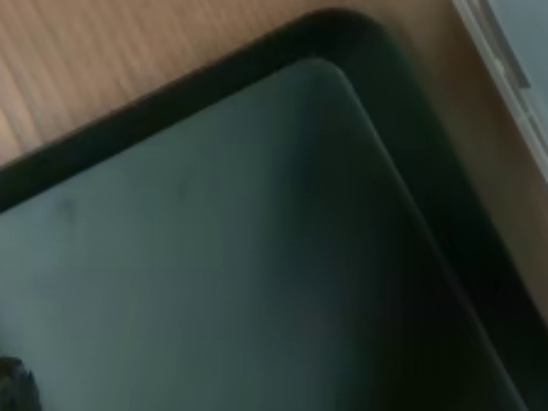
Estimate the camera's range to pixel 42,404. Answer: approx. 11.4 in
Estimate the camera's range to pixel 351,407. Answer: approx. 12.1 in
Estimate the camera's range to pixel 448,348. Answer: approx. 12.5 in
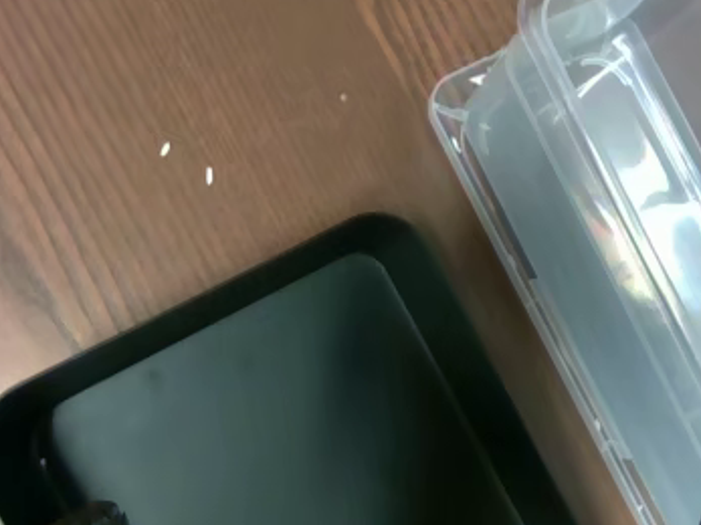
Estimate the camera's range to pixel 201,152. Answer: approx. 12.1 in
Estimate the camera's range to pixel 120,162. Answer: approx. 11.8 in
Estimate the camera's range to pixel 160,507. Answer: approx. 10.8 in
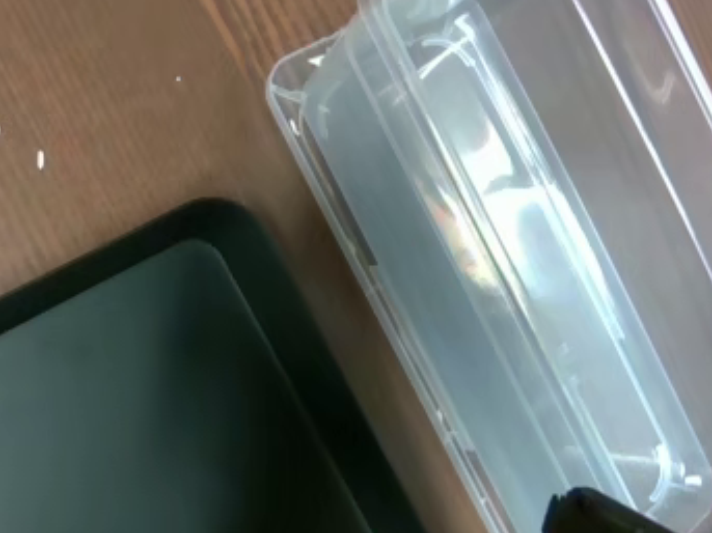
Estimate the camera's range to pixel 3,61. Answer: approx. 11.0 in
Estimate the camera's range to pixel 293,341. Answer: approx. 12.3 in
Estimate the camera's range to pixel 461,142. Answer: approx. 14.9 in
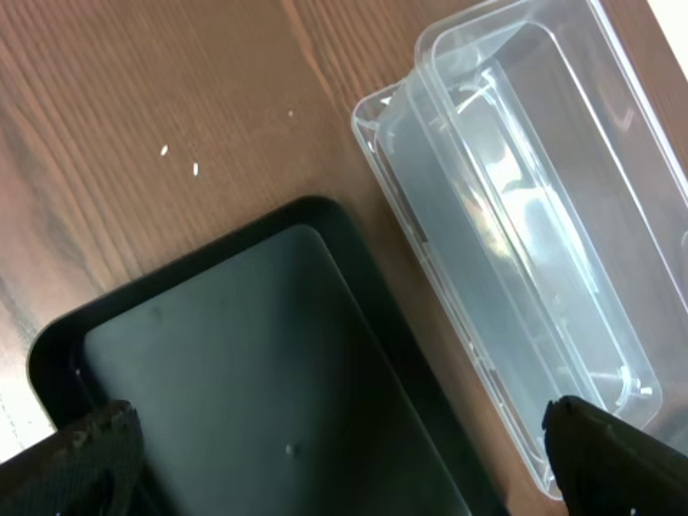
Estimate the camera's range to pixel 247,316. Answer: approx. 11.5 in
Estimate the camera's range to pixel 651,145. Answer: approx. 11.7 in
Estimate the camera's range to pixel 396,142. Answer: approx. 12.6 in
